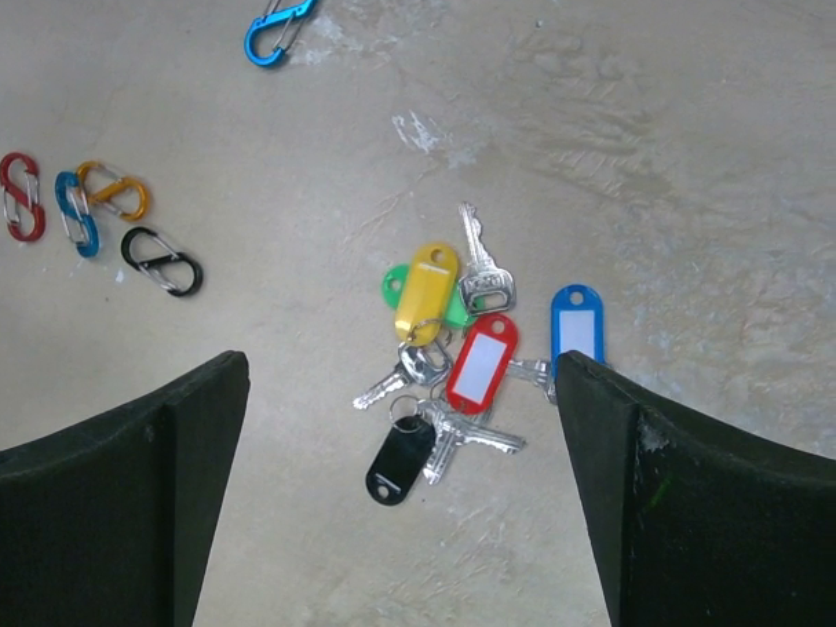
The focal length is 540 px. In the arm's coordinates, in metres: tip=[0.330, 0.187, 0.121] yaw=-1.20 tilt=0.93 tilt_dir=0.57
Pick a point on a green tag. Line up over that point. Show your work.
Green tag: at (457, 319)
Going straight down, the gripper lands at: (460, 342)
Gap right in the picture: about -0.001 m
Gap up in the picture: about 0.011 m
Picture right, in the arm's axes = (cos(yaw), sin(yaw)) = (cos(-1.20), sin(-1.20)) = (0.362, -0.932)
Picture up, in the arm's axes = (-sin(yaw), cos(yaw)) = (0.932, 0.362)
Move = gap right * picture right + gap up * picture up = -0.001 * (0.362, -0.932) + 0.011 * (0.932, 0.362) = (0.010, 0.005) m
Goal = tip + move = (0.330, 0.187) + (0.010, 0.005) = (0.340, 0.192) m
Distance to move = sqrt(0.010^2 + 0.005^2) = 0.011 m
Lined up before moving (within 0.02 m)? 0.011 < 0.02, so yes
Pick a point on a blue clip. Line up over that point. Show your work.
Blue clip: at (69, 194)
Going straight down, the gripper lands at: (460, 342)
Gap right in the picture: about -0.222 m
Gap up in the picture: about 0.081 m
Picture right, in the arm's axes = (cos(yaw), sin(yaw)) = (cos(-1.20), sin(-1.20)) = (0.362, -0.932)
Picture up, in the arm's axes = (-sin(yaw), cos(yaw)) = (0.932, 0.362)
Move = gap right * picture right + gap up * picture up = -0.222 * (0.362, -0.932) + 0.081 * (0.932, 0.362) = (-0.005, 0.236) m
Goal = tip + move = (0.330, 0.187) + (-0.005, 0.236) = (0.325, 0.423) m
Distance to move = sqrt((-0.005)^2 + 0.236^2) = 0.236 m
Lined up before moving (within 0.02 m)? 0.236 >= 0.02, so no
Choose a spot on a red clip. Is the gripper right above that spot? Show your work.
Red clip: at (29, 201)
Going straight down, the gripper lands at: (460, 342)
Gap right in the picture: about -0.248 m
Gap up in the picture: about 0.078 m
Picture right, in the arm's axes = (cos(yaw), sin(yaw)) = (cos(-1.20), sin(-1.20)) = (0.362, -0.932)
Picture up, in the arm's axes = (-sin(yaw), cos(yaw)) = (0.932, 0.362)
Move = gap right * picture right + gap up * picture up = -0.248 * (0.362, -0.932) + 0.078 * (0.932, 0.362) = (-0.017, 0.259) m
Goal = tip + move = (0.330, 0.187) + (-0.017, 0.259) = (0.313, 0.446) m
Distance to move = sqrt((-0.017)^2 + 0.259^2) = 0.260 m
Lined up (within 0.02 m)? 0.260 >= 0.02, so no
